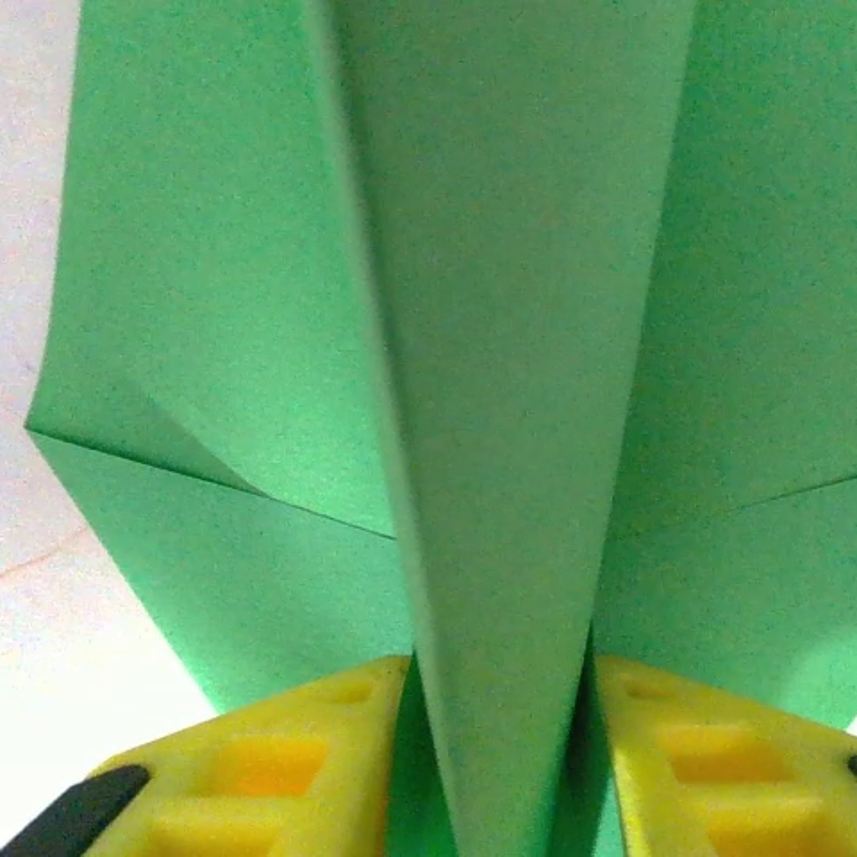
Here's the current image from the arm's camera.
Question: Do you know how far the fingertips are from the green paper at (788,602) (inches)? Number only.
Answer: 1.5

